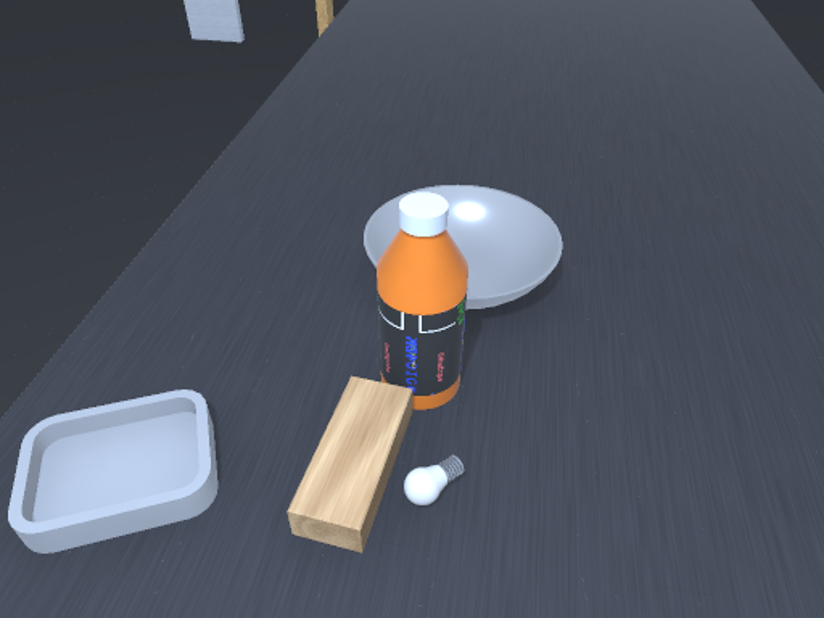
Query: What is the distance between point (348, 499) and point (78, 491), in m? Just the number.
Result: 0.178
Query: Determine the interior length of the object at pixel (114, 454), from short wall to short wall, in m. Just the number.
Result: 0.103
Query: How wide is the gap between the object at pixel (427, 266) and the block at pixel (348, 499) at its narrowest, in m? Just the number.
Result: 0.004
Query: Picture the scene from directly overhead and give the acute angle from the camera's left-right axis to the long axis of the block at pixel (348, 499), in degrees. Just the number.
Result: 74
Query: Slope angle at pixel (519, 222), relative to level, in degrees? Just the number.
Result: 51
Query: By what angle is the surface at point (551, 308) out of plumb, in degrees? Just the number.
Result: 90
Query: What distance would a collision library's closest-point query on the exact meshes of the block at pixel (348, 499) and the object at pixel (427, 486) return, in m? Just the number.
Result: 0.013
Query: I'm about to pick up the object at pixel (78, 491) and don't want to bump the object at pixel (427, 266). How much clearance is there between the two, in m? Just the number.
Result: 0.125
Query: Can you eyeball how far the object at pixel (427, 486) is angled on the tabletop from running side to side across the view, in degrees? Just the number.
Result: 36
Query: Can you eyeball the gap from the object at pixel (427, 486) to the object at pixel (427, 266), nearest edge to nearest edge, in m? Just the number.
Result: 0.053
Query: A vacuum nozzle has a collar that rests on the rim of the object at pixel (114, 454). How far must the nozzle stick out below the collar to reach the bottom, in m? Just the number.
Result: 0.016
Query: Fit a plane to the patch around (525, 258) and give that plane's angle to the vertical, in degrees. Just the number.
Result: 55
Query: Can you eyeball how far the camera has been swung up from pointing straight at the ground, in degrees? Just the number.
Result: 49
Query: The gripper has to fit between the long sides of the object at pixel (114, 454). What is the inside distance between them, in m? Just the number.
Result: 0.076
